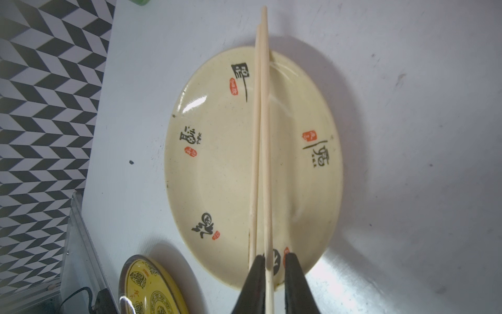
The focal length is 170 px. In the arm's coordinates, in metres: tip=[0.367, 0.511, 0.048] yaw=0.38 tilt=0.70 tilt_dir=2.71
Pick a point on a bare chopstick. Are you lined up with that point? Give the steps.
Bare chopstick: at (255, 158)
Spot straight below the gripper: (282, 246)
Error right in the image: about -0.017 m
Error up in the image: about 0.054 m
Image right, in the arm's axes = (cos(yaw), sin(yaw)) = (cos(0.38), sin(0.38)) = (0.929, 0.371)
Image up, in the arm's axes = (-sin(yaw), cos(yaw)) = (-0.371, 0.929)
Move = error right * image right + error up * image up = -0.017 * (0.929, 0.371) + 0.054 * (-0.371, 0.929) = (-0.036, 0.044) m
Target = tip + move = (0.367, 0.511) + (-0.036, 0.044) = (0.331, 0.555) m
Distance to move = sqrt((-0.036)^2 + 0.044^2) = 0.057 m
Lined up (within 0.02 m)? 0.057 >= 0.02, so no
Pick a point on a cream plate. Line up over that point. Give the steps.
Cream plate: at (208, 140)
Spot straight below the gripper: (282, 246)
Error right in the image: about -0.066 m
Error up in the image: about 0.069 m
Image right, in the arm's axes = (cos(yaw), sin(yaw)) = (cos(0.38), sin(0.38)) = (0.929, 0.371)
Image up, in the arm's axes = (-sin(yaw), cos(yaw)) = (-0.371, 0.929)
Move = error right * image right + error up * image up = -0.066 * (0.929, 0.371) + 0.069 * (-0.371, 0.929) = (-0.087, 0.040) m
Target = tip + move = (0.367, 0.511) + (-0.087, 0.040) = (0.280, 0.551) m
Distance to move = sqrt((-0.087)^2 + 0.040^2) = 0.096 m
Lined up already (within 0.02 m)? 0.096 >= 0.02, so no
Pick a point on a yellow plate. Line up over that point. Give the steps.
Yellow plate: at (149, 291)
Spot straight below the gripper: (282, 246)
Error right in the image: about -0.179 m
Error up in the image: about -0.092 m
Image right, in the arm's axes = (cos(yaw), sin(yaw)) = (cos(0.38), sin(0.38)) = (0.929, 0.371)
Image up, in the arm's axes = (-sin(yaw), cos(yaw)) = (-0.371, 0.929)
Move = error right * image right + error up * image up = -0.179 * (0.929, 0.371) + (-0.092) * (-0.371, 0.929) = (-0.132, -0.152) m
Target = tip + move = (0.367, 0.511) + (-0.132, -0.152) = (0.235, 0.359) m
Distance to move = sqrt((-0.132)^2 + (-0.152)^2) = 0.201 m
Lined up already (within 0.02 m)? 0.201 >= 0.02, so no
